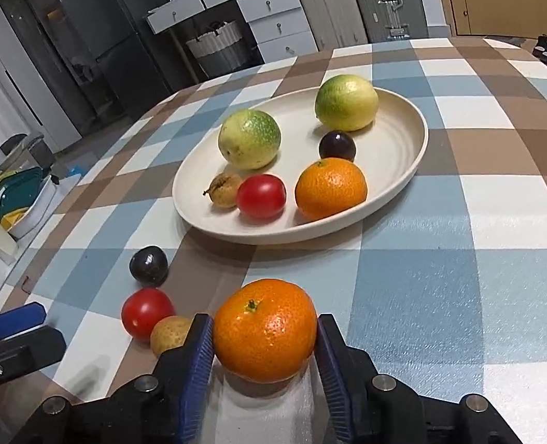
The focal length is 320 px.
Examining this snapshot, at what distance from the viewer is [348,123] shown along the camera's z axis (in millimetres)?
240

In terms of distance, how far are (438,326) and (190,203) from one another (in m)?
0.187

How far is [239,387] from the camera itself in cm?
13.7

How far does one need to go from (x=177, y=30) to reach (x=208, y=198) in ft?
7.277

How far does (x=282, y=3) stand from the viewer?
151.5cm

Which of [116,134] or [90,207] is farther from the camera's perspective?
[116,134]

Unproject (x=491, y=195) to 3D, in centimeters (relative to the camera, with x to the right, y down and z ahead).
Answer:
(13.7, -1.9, 16.7)

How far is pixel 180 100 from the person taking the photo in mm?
554

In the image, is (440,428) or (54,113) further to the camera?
(54,113)

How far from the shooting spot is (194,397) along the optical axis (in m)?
0.077

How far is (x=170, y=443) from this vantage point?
0.188 feet

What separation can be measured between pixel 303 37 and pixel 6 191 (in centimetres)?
168.1

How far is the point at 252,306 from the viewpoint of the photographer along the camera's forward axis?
0.108 metres

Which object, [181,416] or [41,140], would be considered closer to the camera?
[181,416]

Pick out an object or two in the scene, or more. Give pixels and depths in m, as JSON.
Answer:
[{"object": "small tan fruit", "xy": [170, 335], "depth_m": 0.142}, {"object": "cluttered counter", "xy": [4, 208], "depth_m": 0.657}, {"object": "cream oval plate", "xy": [404, 156], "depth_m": 0.209}, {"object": "red tomato", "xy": [146, 312], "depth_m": 0.157}, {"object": "dark plum", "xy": [148, 265], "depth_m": 0.198}]

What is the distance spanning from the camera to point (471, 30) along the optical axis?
5.378 ft

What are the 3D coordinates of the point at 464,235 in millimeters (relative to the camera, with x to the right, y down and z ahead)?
(107, 6, 155)

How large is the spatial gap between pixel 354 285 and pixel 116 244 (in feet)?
0.704
